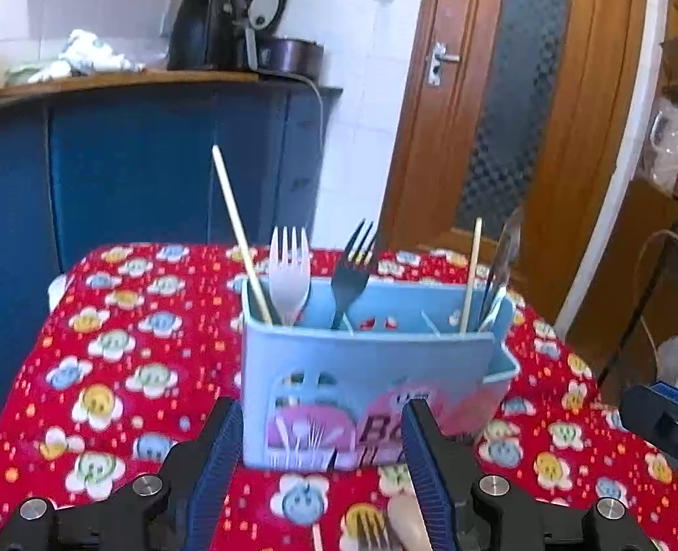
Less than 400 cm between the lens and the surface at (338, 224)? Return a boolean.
True
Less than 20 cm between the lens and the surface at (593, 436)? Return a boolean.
False
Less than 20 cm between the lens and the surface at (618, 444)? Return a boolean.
False
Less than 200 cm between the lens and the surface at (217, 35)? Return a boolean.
True
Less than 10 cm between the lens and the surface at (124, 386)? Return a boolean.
False
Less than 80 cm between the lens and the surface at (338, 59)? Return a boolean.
False
